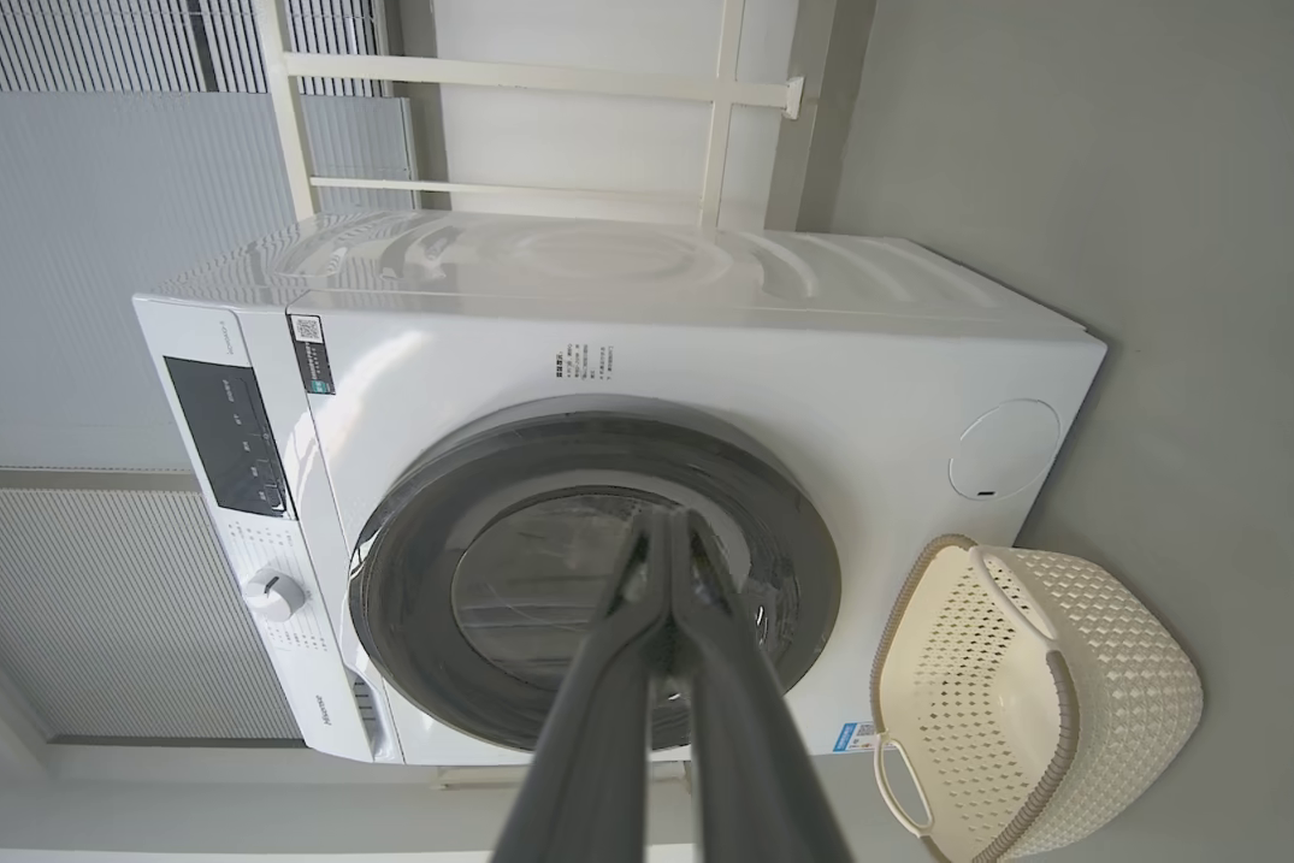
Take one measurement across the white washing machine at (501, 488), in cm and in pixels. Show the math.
Real span ≈ 73.7 cm
Endpoints: (205, 488), (1038, 488)
Span in pixels = 1038 − 205 = 833 px
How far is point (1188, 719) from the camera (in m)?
0.375
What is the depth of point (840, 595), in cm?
55.5
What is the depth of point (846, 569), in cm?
58.4
